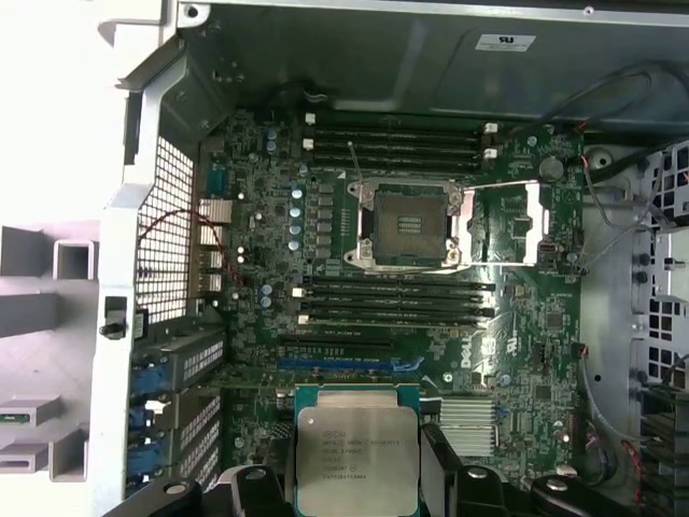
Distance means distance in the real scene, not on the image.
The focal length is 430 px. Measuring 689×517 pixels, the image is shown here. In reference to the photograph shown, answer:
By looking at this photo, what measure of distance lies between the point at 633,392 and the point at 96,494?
39.8cm

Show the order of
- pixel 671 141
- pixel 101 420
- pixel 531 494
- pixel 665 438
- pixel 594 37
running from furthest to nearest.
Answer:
pixel 671 141, pixel 665 438, pixel 594 37, pixel 101 420, pixel 531 494

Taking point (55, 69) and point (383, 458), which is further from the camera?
point (55, 69)

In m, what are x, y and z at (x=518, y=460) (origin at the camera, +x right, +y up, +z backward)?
(0.140, -0.159, -0.341)

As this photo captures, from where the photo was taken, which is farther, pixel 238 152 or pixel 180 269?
pixel 238 152

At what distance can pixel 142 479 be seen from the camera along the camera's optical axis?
0.710 feet

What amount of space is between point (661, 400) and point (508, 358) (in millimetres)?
102

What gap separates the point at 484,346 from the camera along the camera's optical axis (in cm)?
34.3

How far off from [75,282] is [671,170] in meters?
0.49

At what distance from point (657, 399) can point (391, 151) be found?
263mm

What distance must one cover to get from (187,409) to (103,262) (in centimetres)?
10.5

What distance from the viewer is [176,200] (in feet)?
0.91

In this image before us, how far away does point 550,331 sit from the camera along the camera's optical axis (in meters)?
0.34

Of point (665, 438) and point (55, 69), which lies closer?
point (665, 438)

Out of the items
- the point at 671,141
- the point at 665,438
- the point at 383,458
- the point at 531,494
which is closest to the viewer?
the point at 531,494

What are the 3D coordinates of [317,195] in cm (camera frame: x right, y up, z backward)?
(-2.3, 5.5, -34.3)

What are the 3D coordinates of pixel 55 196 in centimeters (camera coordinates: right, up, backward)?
(-24.8, 5.8, -36.1)

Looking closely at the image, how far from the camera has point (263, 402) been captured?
34.0cm

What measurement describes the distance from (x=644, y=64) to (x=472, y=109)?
0.12m

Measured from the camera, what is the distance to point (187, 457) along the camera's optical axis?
0.26 m

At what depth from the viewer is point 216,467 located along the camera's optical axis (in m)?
0.33

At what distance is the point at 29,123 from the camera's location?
1.192ft

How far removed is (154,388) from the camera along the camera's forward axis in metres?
0.22
